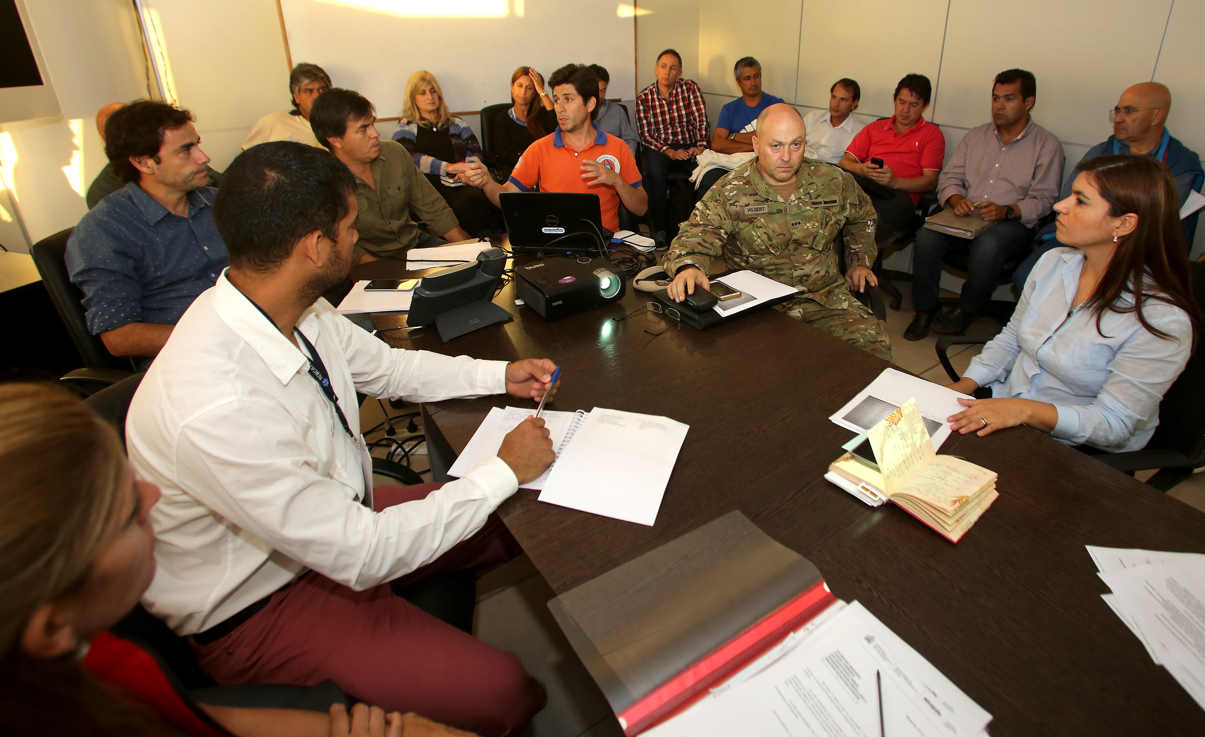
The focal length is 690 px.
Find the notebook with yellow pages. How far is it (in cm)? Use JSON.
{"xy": [917, 476], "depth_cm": 107.1}
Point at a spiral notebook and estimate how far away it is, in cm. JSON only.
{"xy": [593, 458], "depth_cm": 115.8}
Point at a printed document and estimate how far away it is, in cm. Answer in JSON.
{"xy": [896, 399], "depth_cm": 129.7}
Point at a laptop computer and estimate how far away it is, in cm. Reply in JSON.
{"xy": [553, 222], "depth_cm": 207.4}
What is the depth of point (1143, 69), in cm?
267.4
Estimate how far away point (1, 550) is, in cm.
59.5
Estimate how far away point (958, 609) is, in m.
0.901
